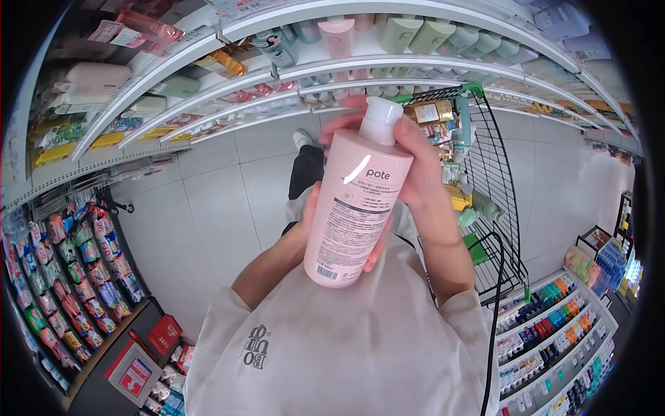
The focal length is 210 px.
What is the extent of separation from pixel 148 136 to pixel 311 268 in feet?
3.769

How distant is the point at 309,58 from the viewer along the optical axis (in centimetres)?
48.6

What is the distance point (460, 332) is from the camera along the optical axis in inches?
8.61

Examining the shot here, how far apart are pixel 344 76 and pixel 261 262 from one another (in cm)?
75.9

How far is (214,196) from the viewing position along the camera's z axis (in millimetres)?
1527

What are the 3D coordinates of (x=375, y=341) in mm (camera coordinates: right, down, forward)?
(54, 132, 186)

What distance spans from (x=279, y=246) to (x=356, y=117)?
23.2 centimetres

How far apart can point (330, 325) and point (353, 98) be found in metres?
1.048

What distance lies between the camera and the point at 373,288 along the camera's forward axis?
251mm

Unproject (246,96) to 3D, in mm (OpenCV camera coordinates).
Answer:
(-348, -525, 812)

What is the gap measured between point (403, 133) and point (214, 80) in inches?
25.21

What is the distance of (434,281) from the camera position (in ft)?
1.056

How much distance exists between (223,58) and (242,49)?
8.8 centimetres

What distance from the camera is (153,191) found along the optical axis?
5.451ft

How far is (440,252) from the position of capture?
10.94 inches

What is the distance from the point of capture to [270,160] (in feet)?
4.682

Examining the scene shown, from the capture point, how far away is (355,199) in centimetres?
18.4

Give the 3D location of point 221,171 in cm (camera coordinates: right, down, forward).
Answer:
(-76.8, -31.0, 144.8)
